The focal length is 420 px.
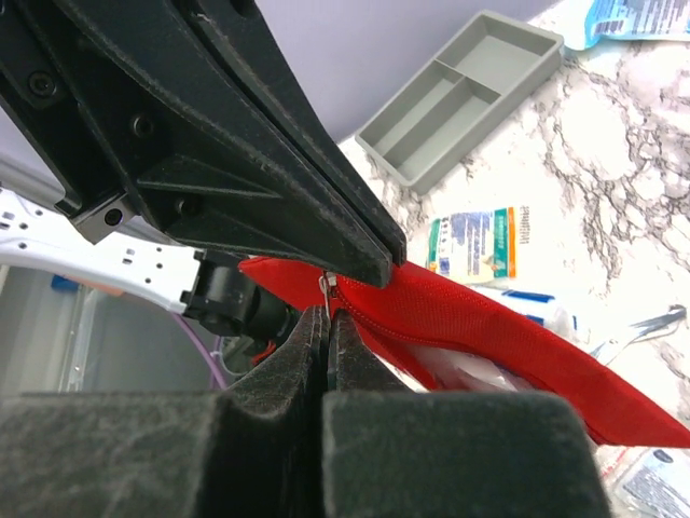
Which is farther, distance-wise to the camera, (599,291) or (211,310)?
(211,310)

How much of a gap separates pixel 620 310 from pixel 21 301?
263.0 centimetres

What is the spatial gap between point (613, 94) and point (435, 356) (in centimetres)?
42.8

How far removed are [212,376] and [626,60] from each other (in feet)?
2.050

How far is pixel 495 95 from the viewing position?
19.34 inches

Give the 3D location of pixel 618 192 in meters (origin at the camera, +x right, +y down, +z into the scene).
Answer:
(0.254, -0.065, 0.393)

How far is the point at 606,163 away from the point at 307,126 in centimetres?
40.5

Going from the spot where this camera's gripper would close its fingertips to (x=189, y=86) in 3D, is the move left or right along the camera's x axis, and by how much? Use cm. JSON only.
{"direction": "left", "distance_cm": 3.0}

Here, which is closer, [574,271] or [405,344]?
[405,344]

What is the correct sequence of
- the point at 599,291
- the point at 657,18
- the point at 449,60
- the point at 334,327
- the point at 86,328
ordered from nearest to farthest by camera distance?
the point at 334,327 < the point at 599,291 < the point at 657,18 < the point at 449,60 < the point at 86,328

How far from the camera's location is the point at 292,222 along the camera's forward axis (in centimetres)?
12.0

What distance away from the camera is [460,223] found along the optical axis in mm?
462

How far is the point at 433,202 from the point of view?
1.661 feet

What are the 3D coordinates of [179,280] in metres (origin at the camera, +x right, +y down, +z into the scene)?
(-0.172, 0.018, 0.430)

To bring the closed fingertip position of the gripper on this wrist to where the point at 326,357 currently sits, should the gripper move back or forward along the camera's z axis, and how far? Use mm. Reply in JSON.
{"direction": "back", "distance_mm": 49}

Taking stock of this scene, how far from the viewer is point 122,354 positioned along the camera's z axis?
734mm

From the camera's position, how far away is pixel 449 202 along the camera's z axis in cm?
49.4

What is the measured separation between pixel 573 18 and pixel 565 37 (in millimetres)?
26

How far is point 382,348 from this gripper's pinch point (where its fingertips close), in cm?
2.1

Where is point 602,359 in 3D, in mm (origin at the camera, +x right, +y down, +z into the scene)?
(209, 80, 344)

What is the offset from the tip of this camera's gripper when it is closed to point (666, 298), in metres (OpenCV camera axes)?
(0.264, 0.010, 0.189)

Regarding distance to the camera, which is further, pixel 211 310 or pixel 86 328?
pixel 86 328

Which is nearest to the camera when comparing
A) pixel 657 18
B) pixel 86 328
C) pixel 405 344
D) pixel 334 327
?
pixel 334 327

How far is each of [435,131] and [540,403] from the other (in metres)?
0.551

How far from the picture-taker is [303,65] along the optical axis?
22.99 inches

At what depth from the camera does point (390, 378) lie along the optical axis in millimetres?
83

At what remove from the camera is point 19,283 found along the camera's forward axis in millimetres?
2160
